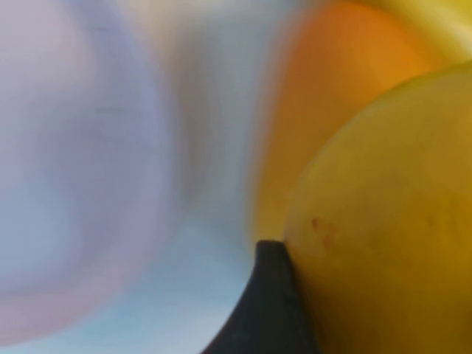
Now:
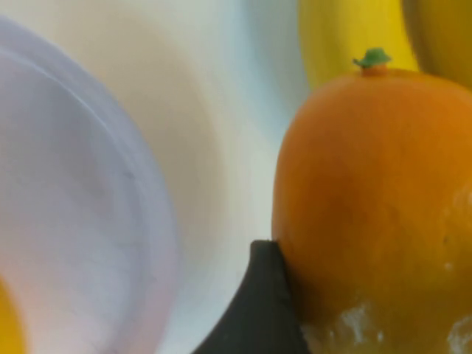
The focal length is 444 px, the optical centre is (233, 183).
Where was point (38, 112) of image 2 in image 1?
out of view
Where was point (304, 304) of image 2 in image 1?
on the gripper
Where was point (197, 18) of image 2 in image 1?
out of view
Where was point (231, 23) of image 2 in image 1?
out of view
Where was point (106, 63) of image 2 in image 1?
out of view
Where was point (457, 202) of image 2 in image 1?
out of view
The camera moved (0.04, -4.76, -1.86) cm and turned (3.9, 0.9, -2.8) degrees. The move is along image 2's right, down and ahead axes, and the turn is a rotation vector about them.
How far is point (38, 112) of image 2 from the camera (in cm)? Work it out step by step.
In image 1: out of view, so can't triangulate
Estimated depth ~ 17.7 cm
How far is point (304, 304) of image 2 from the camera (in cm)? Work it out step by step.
In image 1: it moves with the camera, so can't triangulate
Estimated depth ~ 9.4 cm
